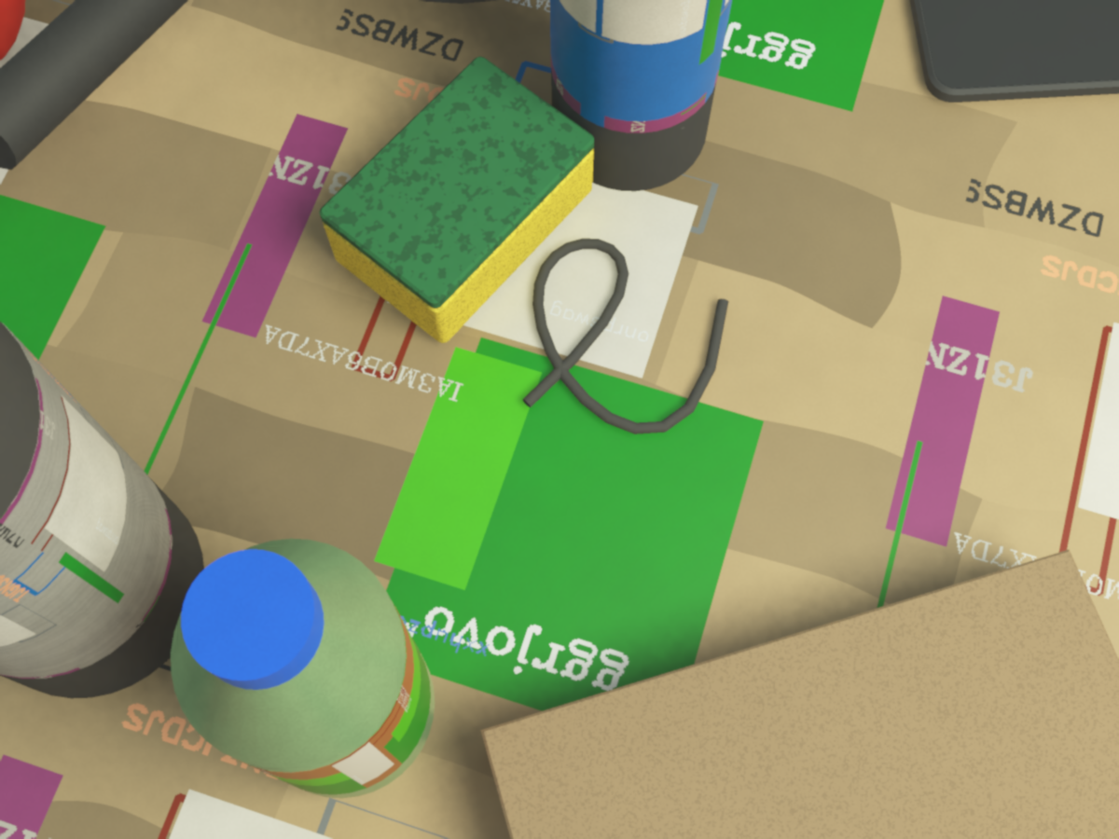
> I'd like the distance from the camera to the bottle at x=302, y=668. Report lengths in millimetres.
305 millimetres
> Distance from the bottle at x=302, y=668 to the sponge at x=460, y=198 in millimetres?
203 millimetres
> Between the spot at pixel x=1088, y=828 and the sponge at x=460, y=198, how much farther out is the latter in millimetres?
72 millimetres
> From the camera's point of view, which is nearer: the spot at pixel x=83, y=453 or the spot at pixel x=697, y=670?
the spot at pixel x=83, y=453
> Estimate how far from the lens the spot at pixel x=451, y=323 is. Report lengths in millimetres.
465 millimetres
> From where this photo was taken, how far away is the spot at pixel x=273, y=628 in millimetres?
296 millimetres
